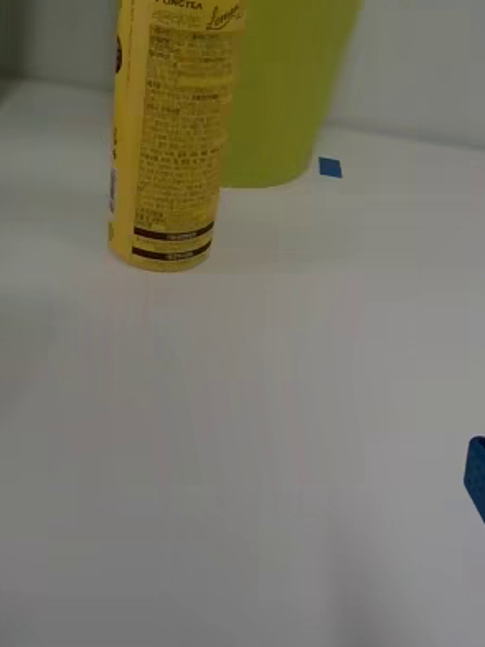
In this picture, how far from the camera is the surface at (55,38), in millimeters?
579mm
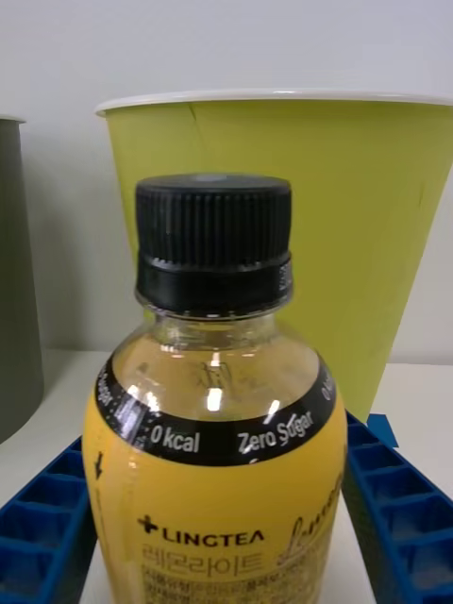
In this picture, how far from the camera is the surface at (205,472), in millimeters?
76mm
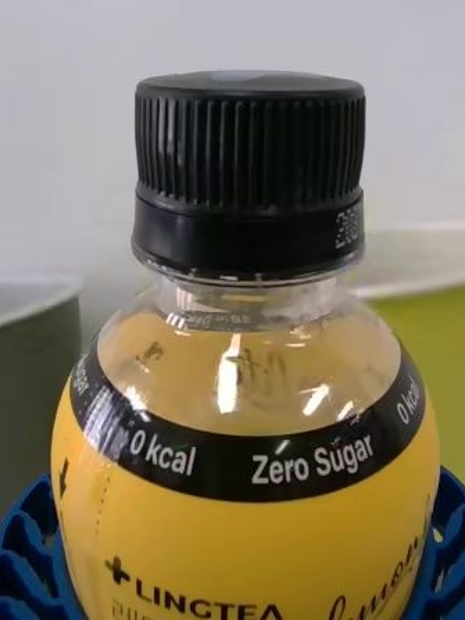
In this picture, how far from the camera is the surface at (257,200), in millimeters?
75mm
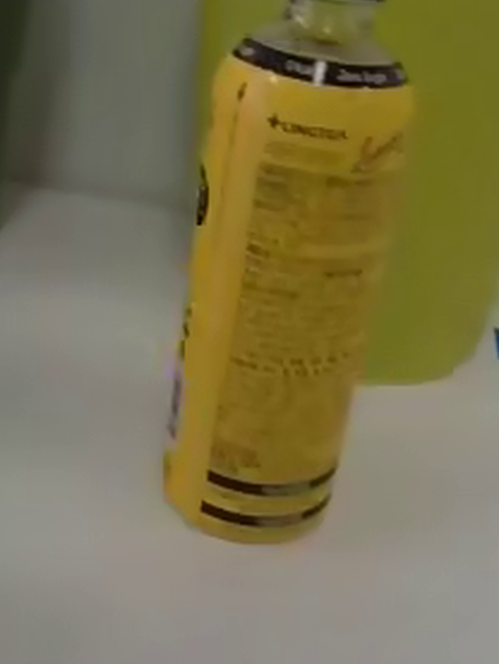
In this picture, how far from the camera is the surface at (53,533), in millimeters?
325mm
